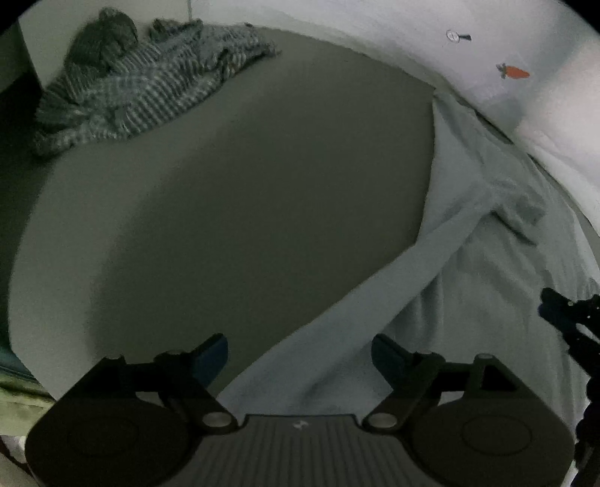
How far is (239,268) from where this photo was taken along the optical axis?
0.712ft

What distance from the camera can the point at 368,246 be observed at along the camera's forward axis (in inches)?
9.70

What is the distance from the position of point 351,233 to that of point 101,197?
25.0 cm

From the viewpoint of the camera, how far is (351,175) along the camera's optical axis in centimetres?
28.1

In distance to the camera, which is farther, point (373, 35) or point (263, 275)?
point (373, 35)

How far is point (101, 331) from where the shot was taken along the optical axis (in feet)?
0.577

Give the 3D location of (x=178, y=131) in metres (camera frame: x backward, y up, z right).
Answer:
(-0.271, 0.150, -0.133)

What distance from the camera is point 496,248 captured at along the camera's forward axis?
26.5cm

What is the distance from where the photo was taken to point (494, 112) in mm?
430

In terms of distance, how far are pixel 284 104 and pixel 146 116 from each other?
0.177 m

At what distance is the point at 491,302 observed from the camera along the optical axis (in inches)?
9.15

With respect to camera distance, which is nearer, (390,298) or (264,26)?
(390,298)

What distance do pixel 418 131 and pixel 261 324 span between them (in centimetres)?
35.8

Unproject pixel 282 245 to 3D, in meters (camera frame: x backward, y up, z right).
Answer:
(-0.232, 0.015, -0.010)

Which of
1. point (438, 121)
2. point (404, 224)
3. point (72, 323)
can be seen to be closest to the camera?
point (72, 323)

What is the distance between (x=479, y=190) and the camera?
29.4cm

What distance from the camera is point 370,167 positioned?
11.53 inches

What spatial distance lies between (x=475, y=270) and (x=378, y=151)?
0.181 m

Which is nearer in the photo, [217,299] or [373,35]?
[217,299]

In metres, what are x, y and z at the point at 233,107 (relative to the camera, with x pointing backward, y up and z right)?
(-0.303, 0.195, -0.077)

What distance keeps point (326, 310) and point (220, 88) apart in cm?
32.4

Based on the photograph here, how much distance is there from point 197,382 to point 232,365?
0.117 meters

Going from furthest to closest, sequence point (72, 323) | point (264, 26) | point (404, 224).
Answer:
point (264, 26) > point (404, 224) > point (72, 323)
